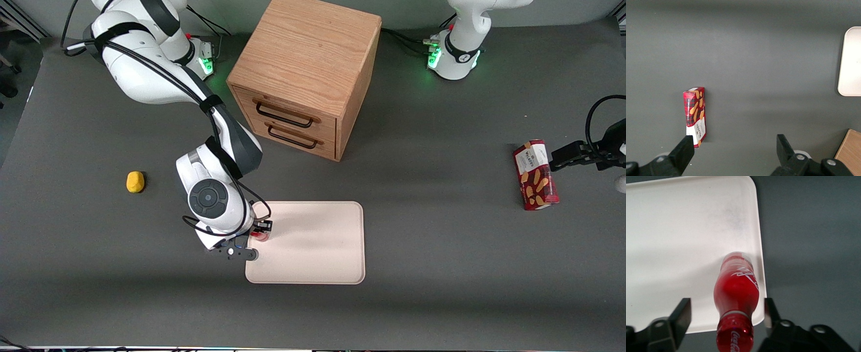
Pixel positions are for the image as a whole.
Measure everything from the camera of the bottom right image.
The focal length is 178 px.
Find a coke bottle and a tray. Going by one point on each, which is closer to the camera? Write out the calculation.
Coke bottle: at (737, 304), depth ~ 15.7 cm
Tray: at (670, 240), depth ~ 29.3 cm
Compare the depths: 15.7 < 29.3
Closer: coke bottle
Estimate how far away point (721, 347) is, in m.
0.13
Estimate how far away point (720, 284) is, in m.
0.19
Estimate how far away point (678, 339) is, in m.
0.12
